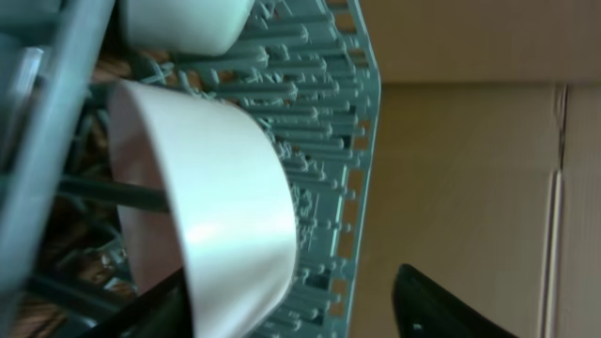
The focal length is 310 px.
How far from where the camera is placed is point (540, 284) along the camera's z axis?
1.985 ft

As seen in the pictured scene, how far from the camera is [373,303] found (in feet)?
2.321

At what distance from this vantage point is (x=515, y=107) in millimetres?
688

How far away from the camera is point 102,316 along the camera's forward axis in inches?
5.23

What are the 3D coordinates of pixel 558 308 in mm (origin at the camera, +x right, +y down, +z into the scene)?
(507, 274, 588)

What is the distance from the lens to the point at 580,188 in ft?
2.015

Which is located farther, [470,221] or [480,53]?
[470,221]

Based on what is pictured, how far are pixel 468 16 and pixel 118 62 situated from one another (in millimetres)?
549

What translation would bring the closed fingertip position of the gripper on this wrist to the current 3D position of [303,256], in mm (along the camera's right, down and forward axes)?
(10, 114, 414)

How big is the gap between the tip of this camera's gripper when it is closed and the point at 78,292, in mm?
121

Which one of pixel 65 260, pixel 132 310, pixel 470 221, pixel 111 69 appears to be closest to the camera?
pixel 132 310

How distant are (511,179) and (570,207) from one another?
0.113 m

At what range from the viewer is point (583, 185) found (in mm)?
614

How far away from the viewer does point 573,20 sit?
1.580 ft

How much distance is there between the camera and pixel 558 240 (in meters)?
0.610

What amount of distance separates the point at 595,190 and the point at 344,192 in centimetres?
52.4

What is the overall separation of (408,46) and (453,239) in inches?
16.97

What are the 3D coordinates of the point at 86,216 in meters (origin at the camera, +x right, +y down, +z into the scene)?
(-0.129, 0.030, 0.185)

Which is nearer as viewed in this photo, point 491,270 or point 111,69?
point 111,69

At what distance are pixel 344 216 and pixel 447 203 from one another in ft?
1.031

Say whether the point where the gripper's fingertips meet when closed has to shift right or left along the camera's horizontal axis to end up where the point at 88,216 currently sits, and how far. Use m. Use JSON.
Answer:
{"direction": "left", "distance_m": 0.128}

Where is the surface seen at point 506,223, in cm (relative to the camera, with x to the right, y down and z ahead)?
(44.7, 12.1, 64.7)

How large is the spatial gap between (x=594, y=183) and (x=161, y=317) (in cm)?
82.9

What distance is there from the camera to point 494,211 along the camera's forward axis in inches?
26.01

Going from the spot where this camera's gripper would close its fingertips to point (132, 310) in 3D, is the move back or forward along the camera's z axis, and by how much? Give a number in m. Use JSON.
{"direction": "back", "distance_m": 0.031}

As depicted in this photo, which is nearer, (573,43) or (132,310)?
(132,310)

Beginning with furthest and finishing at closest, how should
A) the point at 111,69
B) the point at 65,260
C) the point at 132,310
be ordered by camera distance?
the point at 111,69 → the point at 65,260 → the point at 132,310
